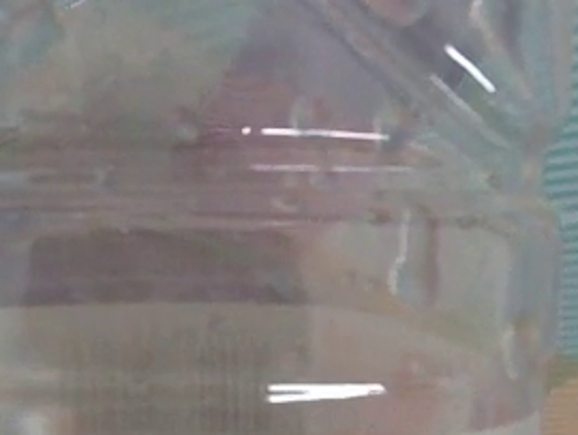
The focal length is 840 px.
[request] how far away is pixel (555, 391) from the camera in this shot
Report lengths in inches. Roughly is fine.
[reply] 20 in
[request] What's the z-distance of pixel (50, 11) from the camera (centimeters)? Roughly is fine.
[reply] 14 cm
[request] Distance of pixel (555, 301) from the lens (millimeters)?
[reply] 451 mm
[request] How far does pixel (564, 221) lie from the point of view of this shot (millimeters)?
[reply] 409 mm
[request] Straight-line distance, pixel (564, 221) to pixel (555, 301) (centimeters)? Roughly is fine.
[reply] 6 cm
